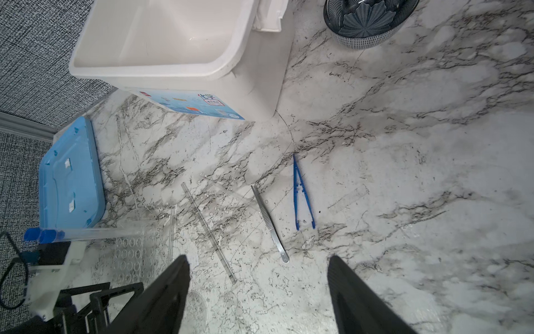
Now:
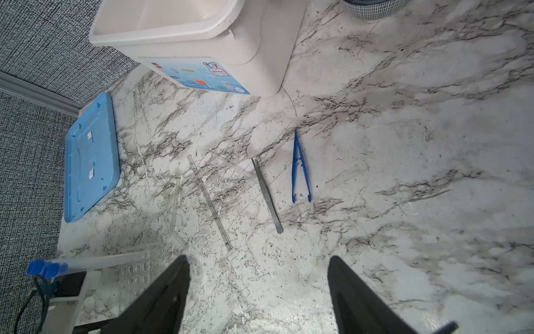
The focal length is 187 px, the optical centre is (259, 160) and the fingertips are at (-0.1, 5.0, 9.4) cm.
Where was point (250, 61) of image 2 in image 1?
[248, 94]
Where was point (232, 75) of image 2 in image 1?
[228, 105]
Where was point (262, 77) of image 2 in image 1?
[258, 105]
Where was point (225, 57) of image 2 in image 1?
[222, 91]
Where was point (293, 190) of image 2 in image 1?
[296, 217]
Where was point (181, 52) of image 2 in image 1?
[175, 86]
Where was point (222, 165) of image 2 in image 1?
[219, 192]
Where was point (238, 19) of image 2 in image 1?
[239, 62]
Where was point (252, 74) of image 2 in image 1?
[248, 103]
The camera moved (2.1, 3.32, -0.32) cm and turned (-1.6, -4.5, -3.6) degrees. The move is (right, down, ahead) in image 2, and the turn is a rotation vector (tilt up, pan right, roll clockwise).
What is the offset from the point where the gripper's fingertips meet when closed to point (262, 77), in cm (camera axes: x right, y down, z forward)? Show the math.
Match in image 1: (258, 105)
Lens distortion: small, but non-square pixels can throw off triangulation
Estimated depth ~ 27.6 cm
Right of the camera ~ 0.6 cm
Down from the camera ~ -11.4 cm
Offset = (right, down, depth) - fingertips = (0.6, -11.4, 27.6) - (-0.1, 5.0, 9.4) = (0.7, -16.4, 18.2) cm
Would closing now pinch that exact spot? no
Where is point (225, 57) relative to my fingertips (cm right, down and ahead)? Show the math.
Match in image 1: (222, 91)
Lens distortion: small, but non-square pixels can throw off triangulation
Estimated depth ~ 23.2 cm
Right of the camera ~ -4.1 cm
Down from the camera ~ -11.9 cm
Offset = (right, down, depth) - fingertips = (-4.1, -11.9, 23.2) - (-0.1, 5.0, 9.4) = (-4.0, -16.9, 13.8) cm
Would closing now pinch that exact spot? no
